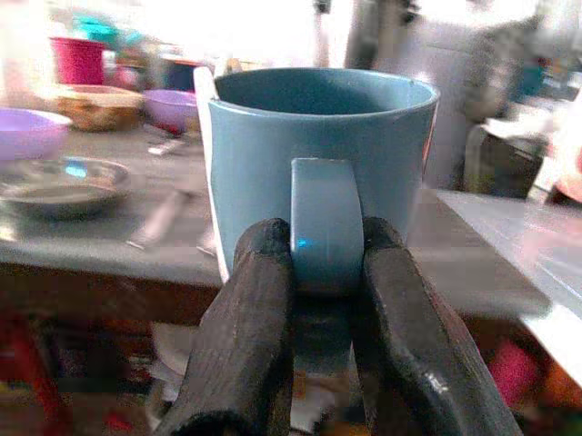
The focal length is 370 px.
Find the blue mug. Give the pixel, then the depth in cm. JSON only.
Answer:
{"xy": [318, 173], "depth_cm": 8.6}

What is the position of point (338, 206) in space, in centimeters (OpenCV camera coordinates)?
(1.1, -0.2, 7.8)

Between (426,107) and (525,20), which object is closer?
(426,107)

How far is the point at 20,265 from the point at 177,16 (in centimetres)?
72.0

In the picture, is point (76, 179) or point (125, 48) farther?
point (125, 48)

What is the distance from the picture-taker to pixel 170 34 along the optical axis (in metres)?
0.851

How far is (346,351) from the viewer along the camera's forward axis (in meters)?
0.084

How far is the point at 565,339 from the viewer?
0.289 m

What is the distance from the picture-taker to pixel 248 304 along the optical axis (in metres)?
0.061

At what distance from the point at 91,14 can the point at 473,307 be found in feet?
3.175

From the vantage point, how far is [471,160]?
72.0cm

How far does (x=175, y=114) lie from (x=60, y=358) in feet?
2.101

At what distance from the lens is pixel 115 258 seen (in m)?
0.309

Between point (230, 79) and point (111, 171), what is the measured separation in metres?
0.338

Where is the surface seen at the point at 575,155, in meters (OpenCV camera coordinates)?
(0.431, -0.089, 0.547)

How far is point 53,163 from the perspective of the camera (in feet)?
1.376

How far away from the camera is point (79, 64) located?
0.741 metres

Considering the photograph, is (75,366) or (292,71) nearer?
(292,71)
